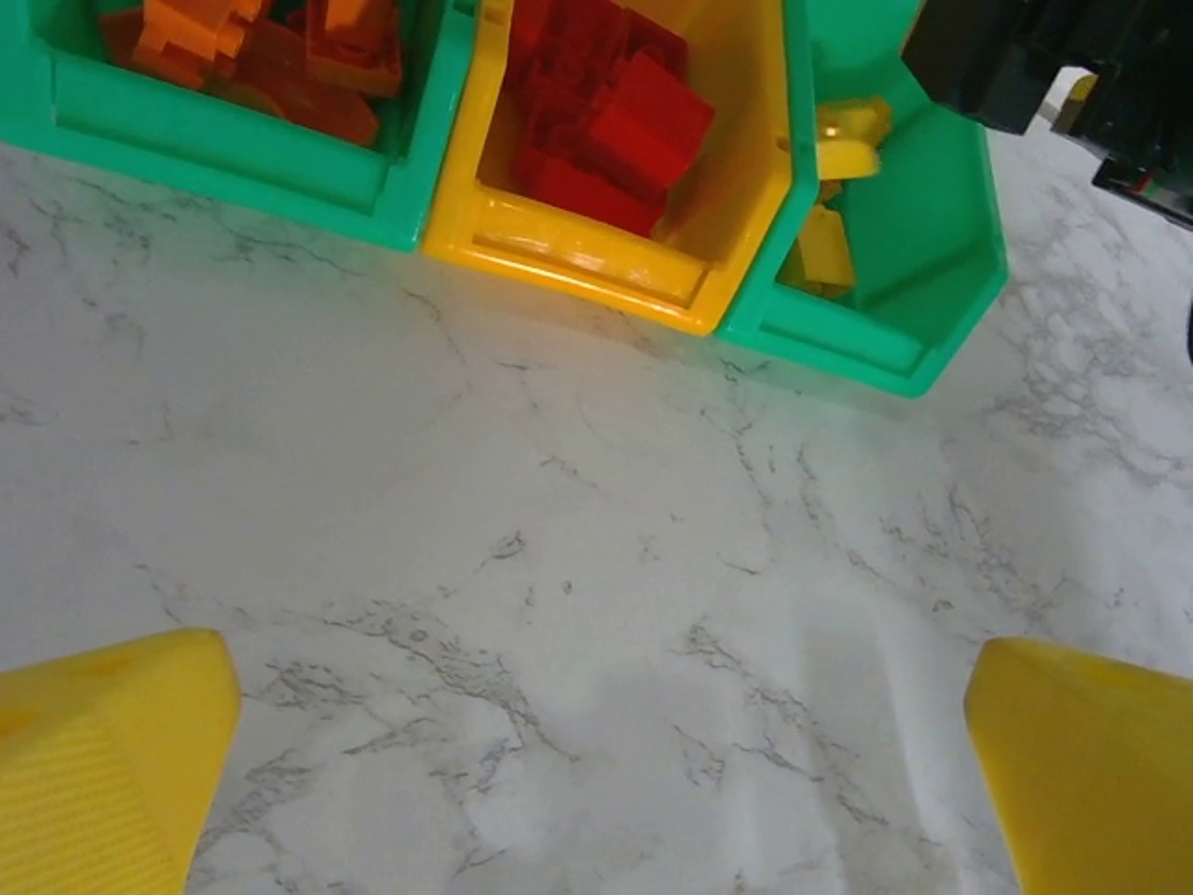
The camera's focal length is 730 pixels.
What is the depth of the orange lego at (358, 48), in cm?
25.1
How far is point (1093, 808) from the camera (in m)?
0.072
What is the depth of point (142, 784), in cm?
7.8
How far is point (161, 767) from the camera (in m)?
0.081
